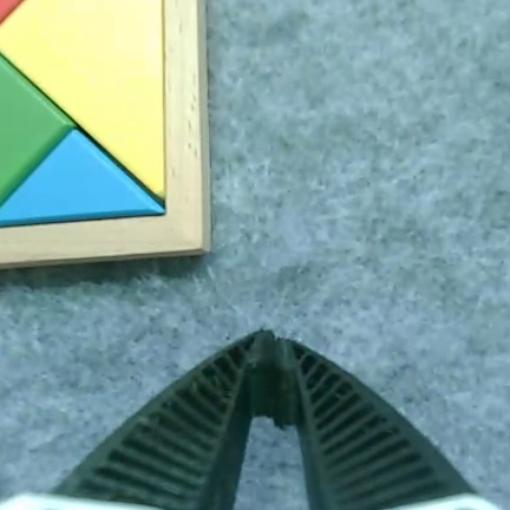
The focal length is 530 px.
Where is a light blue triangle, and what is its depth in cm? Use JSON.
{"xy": [77, 184], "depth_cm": 13.7}
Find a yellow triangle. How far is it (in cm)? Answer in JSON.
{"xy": [82, 37], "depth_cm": 14.3}
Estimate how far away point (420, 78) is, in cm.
14.2
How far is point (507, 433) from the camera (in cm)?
12.8
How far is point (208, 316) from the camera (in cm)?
13.8
